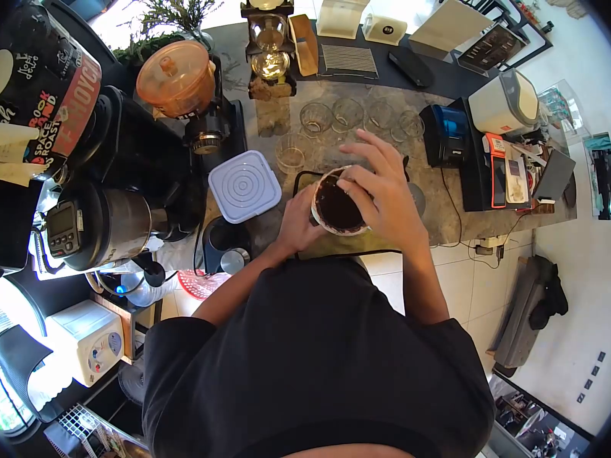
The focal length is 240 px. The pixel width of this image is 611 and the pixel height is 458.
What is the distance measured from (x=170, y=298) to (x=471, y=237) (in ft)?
5.731

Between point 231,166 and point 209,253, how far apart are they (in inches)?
10.83

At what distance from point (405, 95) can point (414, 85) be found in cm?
5.4

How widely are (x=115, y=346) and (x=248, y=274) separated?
115.5 cm

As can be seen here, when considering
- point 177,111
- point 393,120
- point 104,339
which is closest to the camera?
point 177,111

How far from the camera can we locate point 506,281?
172.5cm

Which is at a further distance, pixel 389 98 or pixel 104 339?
pixel 104 339

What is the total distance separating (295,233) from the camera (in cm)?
48.3

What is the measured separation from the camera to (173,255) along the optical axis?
1.796 ft

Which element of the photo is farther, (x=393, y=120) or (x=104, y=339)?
(x=104, y=339)

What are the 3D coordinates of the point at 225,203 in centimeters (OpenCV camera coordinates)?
(-13.5, -4.3, 37.9)

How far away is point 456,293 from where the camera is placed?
5.588 feet

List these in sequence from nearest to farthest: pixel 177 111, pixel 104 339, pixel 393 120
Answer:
pixel 177 111, pixel 393 120, pixel 104 339

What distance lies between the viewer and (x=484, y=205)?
543 mm

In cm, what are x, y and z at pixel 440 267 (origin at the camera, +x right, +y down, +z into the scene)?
(110.1, 31.1, 166.6)

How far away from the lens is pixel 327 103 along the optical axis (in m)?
0.572

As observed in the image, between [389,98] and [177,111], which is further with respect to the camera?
[389,98]

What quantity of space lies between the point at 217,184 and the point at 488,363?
3.292 meters

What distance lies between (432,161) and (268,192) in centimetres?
50.0

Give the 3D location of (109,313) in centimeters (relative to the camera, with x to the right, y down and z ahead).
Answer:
(-108.2, 46.7, 89.6)

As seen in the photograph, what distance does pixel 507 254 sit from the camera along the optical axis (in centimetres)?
170.6

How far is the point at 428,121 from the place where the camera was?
0.570 metres

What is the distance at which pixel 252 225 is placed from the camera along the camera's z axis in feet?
1.840
